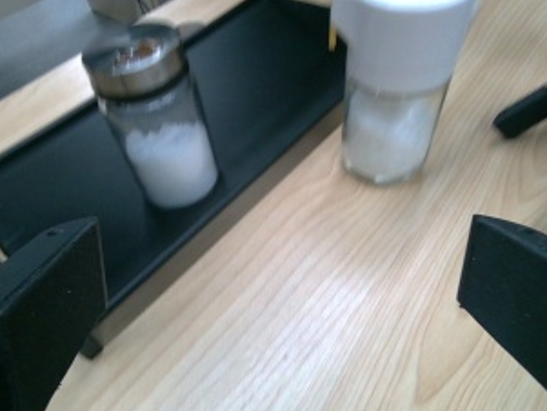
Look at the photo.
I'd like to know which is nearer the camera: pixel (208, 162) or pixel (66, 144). pixel (208, 162)
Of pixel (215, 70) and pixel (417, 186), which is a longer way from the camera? pixel (215, 70)
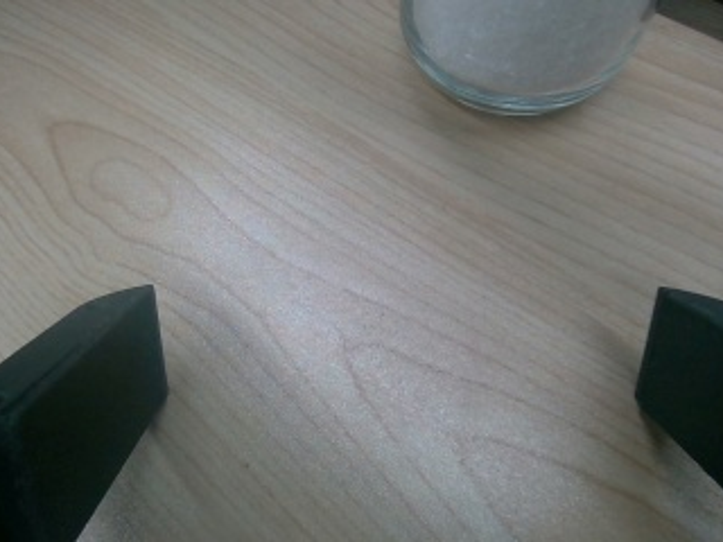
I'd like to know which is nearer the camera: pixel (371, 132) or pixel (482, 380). pixel (482, 380)
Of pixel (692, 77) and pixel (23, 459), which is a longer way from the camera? pixel (692, 77)
